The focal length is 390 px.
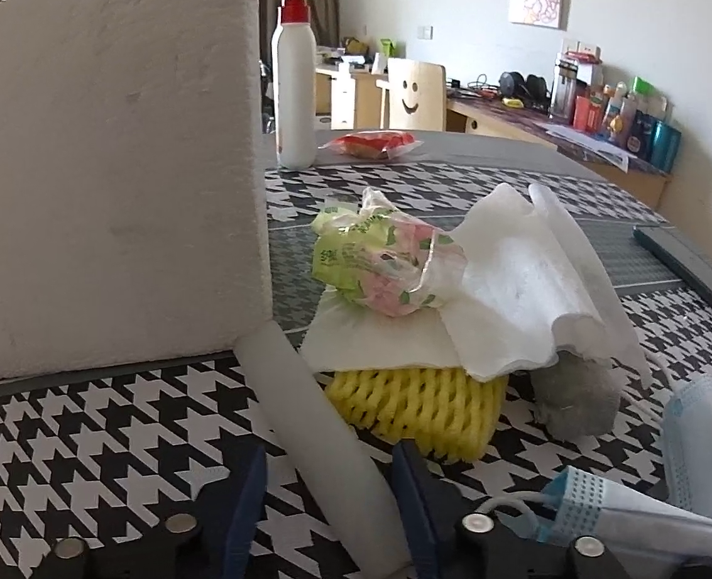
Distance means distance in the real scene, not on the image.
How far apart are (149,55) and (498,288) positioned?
0.138 meters

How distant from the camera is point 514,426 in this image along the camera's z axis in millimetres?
128

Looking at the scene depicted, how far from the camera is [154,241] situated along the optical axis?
11.4 cm

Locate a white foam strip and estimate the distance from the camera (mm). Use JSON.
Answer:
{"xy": [325, 453], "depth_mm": 105}

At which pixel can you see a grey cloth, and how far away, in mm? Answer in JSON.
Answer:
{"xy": [577, 397], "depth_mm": 115}

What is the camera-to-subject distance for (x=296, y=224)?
24.5cm

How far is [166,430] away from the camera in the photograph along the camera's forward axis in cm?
11.6

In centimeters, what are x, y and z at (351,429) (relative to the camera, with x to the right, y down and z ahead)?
(-0.1, 4.4, 11.8)

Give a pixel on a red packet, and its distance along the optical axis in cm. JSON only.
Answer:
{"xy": [369, 143], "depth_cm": 37.3}

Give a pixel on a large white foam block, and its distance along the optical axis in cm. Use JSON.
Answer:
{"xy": [87, 176], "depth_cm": 9.5}

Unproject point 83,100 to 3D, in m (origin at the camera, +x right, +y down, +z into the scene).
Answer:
(-0.076, -0.059, 0.083)

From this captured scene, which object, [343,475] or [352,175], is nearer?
[343,475]

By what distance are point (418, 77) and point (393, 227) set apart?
3.612 ft

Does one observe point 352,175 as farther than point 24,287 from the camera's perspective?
Yes

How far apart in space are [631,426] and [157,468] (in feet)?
0.612

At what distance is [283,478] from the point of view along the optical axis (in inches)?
4.21

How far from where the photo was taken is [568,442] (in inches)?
4.80

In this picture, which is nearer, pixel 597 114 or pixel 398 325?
pixel 398 325

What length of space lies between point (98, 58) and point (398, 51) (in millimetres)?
2663

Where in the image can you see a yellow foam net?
(420, 409)

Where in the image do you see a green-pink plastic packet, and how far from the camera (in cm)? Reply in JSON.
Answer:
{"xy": [382, 264], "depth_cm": 14.7}

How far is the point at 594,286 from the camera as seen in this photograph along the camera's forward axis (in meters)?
0.136

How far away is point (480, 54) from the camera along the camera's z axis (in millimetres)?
1534
